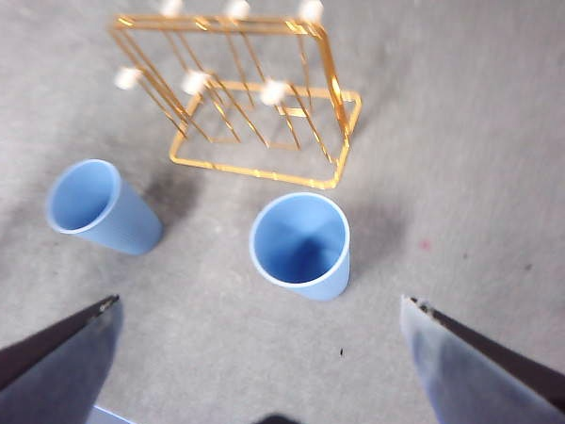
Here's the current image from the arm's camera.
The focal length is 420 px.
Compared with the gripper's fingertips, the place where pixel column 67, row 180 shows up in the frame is higher.
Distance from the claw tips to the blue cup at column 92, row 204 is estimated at 41.5 centimeters.
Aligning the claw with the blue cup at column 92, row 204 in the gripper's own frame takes 20.5 centimeters left and 8.4 centimeters down.
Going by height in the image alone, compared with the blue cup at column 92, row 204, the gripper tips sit lower.
